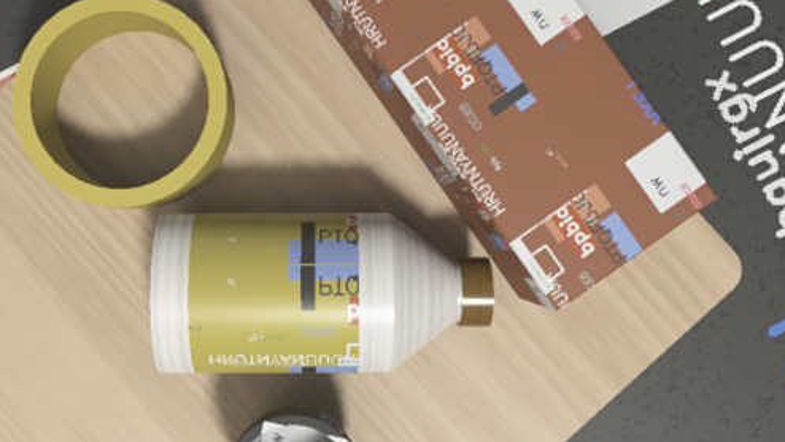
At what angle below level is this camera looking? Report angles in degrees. 86°
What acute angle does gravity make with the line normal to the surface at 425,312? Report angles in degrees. 41°
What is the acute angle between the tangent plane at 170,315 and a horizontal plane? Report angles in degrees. 12°
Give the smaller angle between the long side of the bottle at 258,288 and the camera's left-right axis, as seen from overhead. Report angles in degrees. 0°
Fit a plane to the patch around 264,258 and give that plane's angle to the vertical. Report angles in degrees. 63°
